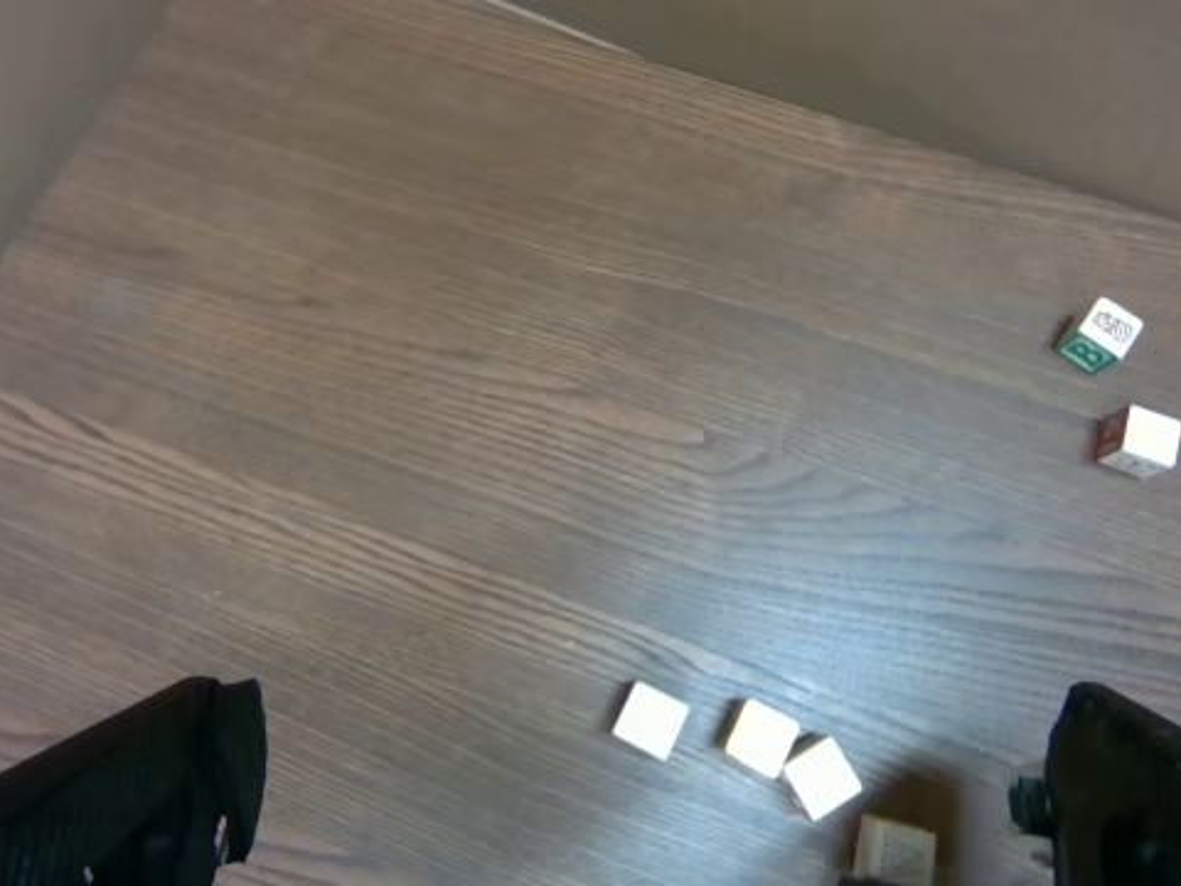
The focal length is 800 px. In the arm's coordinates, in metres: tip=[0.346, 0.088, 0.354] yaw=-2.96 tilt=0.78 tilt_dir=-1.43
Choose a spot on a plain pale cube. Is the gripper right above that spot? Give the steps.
Plain pale cube: pixel (655, 712)
Where the gripper would land: (597, 715)
Gap right in the picture ~ 0.030 m
Gap up in the picture ~ 0.002 m
Picture right, in the arm's axes = (cos(yaw), sin(yaw)) = (cos(-2.96), sin(-2.96)) = (-0.984, -0.181)
Picture up, in the arm's axes = (-sin(yaw), cos(yaw)) = (0.181, -0.984)
Move = gap right * picture right + gap up * picture up = 0.030 * (-0.984, -0.181) + 0.002 * (0.181, -0.984) = (-0.029, -0.007) m
Goal = tip + move = (0.346, 0.088) + (-0.029, -0.007) = (0.317, 0.081) m
Length of the move = sqrt((-0.029)**2 + (-0.007)**2) = 0.030 m
Lined up (within 0.02 m)? 0.030 >= 0.02, so no
